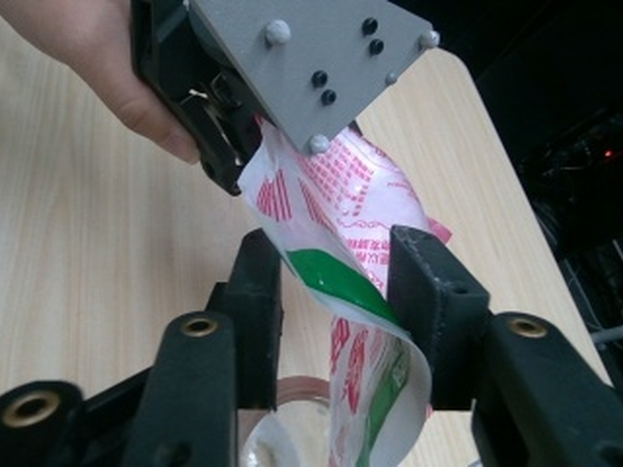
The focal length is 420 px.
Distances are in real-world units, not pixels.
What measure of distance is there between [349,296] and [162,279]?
20.6cm

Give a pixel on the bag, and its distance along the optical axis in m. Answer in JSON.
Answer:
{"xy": [345, 283], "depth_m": 0.086}

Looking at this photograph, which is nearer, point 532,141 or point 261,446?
point 261,446

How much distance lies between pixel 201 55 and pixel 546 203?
2043mm

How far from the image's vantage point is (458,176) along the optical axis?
49.8cm

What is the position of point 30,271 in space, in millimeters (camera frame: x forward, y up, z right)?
(227, -21, -155)

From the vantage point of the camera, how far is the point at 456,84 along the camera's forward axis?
23.91 inches

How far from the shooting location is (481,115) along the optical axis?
1.983 feet

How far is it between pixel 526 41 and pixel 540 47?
48mm

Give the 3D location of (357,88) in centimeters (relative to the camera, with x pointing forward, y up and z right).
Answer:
(11.8, 4.0, 1.3)

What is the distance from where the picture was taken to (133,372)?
23.1cm

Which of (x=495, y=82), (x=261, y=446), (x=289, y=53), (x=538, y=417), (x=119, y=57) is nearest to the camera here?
(x=538, y=417)

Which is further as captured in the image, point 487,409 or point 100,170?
point 100,170

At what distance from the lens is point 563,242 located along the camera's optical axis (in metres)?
1.63

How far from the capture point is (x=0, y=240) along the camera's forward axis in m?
0.23

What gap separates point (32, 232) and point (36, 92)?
0.343ft

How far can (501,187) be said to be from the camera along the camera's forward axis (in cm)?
53.9

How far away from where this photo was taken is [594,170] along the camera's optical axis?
5.780 ft
